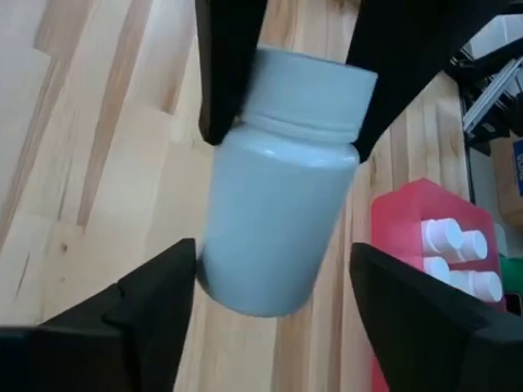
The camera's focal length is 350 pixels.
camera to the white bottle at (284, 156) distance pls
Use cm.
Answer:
~8.2 cm
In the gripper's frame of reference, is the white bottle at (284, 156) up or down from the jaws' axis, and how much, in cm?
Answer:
3.7 cm up
